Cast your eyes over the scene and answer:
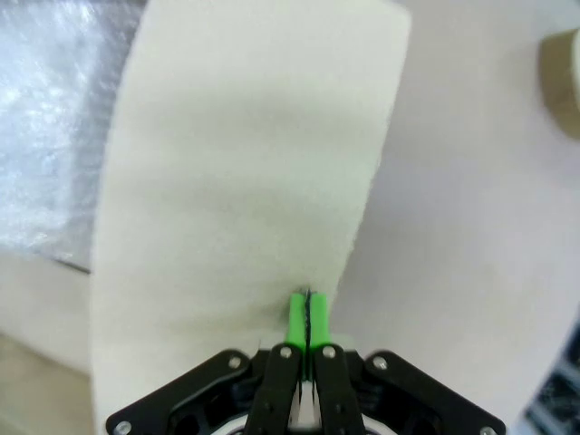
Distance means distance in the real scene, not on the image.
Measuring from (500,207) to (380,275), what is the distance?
12.0cm

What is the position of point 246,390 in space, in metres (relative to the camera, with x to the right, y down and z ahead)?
(-0.014, 0.052, 0.095)

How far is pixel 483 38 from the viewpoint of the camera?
0.20 m

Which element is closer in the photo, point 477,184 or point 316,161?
point 316,161

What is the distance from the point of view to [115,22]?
19.3cm

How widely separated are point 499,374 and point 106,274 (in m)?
0.37

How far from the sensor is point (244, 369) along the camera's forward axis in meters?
0.09

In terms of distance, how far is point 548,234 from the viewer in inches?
9.66

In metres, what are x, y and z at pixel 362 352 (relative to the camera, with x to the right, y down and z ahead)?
(0.061, 0.107, 0.261)

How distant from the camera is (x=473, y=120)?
0.22 m

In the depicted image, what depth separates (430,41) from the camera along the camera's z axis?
20.6 centimetres

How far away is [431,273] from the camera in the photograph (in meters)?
0.25

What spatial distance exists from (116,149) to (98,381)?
12.2cm

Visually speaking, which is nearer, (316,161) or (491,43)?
(316,161)

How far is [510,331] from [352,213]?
261mm

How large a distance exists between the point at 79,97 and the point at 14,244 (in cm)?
15.2

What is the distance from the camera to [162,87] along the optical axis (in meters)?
0.11

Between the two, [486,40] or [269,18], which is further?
[486,40]

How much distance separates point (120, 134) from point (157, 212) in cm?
3.5

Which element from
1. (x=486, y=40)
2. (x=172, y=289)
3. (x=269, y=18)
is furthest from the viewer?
(x=486, y=40)

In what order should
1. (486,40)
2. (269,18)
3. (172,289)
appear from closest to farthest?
(269,18) < (172,289) < (486,40)

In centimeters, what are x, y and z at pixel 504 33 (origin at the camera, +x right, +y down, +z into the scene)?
(18.2, -16.4, 20.3)

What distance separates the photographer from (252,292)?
5.42 inches
